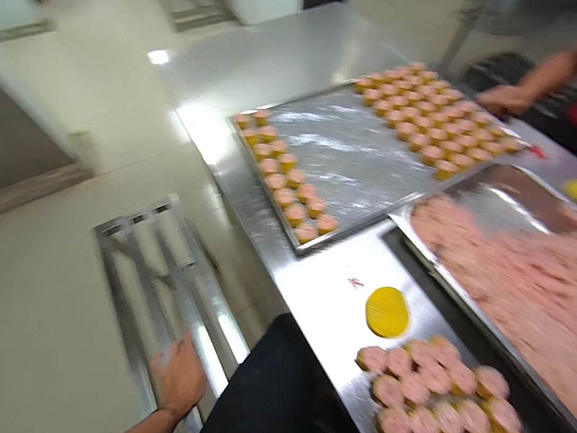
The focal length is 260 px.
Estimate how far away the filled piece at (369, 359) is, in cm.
40.2
